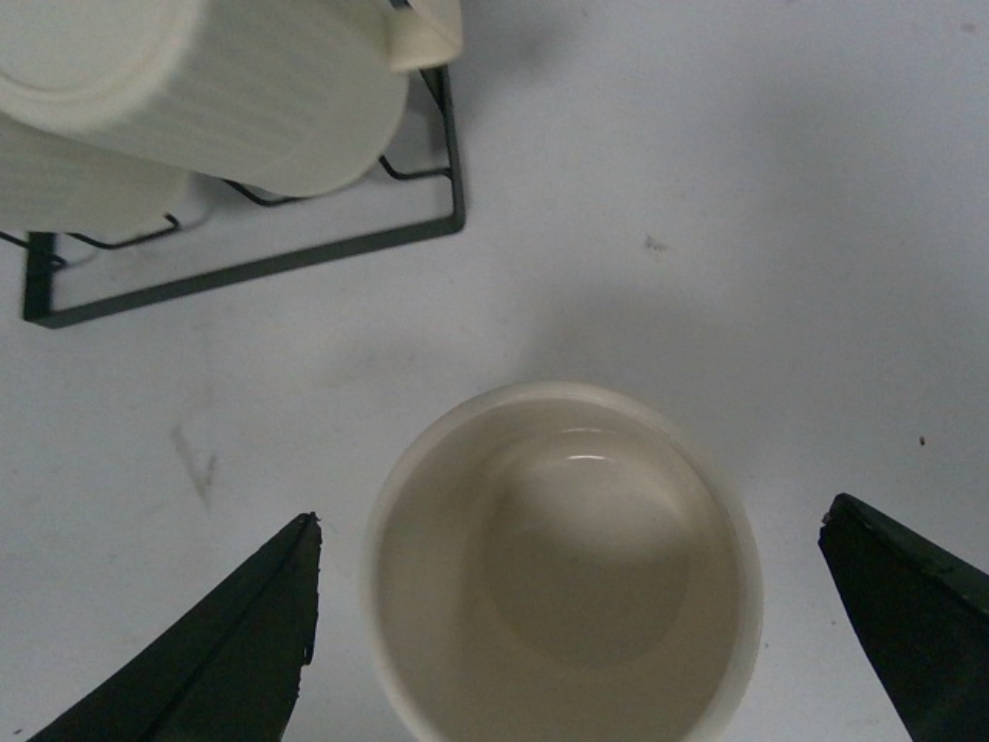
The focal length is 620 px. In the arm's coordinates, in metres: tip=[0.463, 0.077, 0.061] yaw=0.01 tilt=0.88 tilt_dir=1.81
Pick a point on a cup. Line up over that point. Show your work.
Cup: at (564, 583)
Where the gripper would land: (608, 554)
Offset right in the picture ≈ -0.016 m
Offset up in the picture ≈ -0.011 m
Picture right, in the arm's axes = (cos(yaw), sin(yaw)) = (cos(0.01), sin(0.01)) = (1.000, 0.010)
Picture up, in the arm's axes = (-sin(yaw), cos(yaw)) = (-0.010, 1.000)
Move = offset right × picture right + offset up × picture up = -0.016 × (1.000, 0.010) + (-0.011) × (-0.010, 1.000) = (-0.016, -0.011) m
New position = tip + move = (0.463, 0.077) + (-0.016, -0.011) = (0.447, 0.066) m
Length of the move = √((-0.016)² + (-0.011)²) = 0.019 m
Lined up before moving (within 0.02 m)? 0.019 < 0.02, so yes
